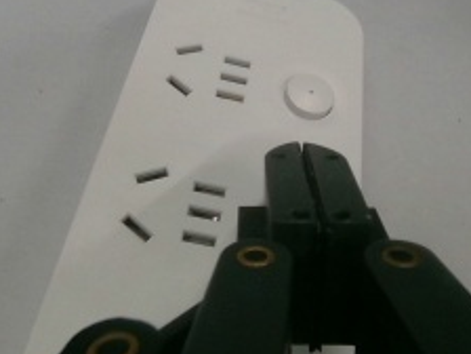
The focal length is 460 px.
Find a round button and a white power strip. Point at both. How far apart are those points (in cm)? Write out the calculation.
Round button: at (308, 91), depth ≈ 13.0 cm
White power strip: at (242, 85), depth ≈ 12.9 cm
Difference in the image plane ≈ 1.9 cm
Depth difference = 13.0 − 12.9 = 0.1 cm
Distance = √(difference in the image plane² + depth difference²) = √(1.9² + 0.1²) = 1.9 cm
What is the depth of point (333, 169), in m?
0.094
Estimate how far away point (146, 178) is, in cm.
11.0
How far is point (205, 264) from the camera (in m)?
0.101
